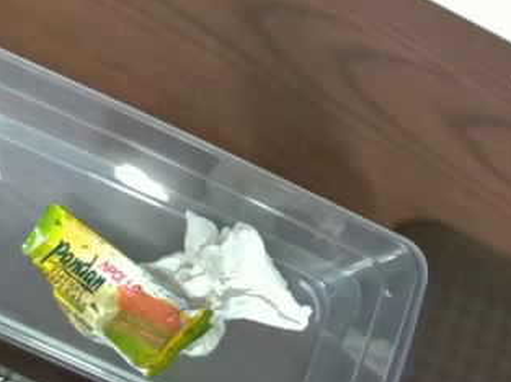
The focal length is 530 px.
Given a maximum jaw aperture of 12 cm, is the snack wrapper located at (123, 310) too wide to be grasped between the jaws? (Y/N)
N

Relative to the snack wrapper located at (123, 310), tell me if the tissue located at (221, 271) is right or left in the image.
right

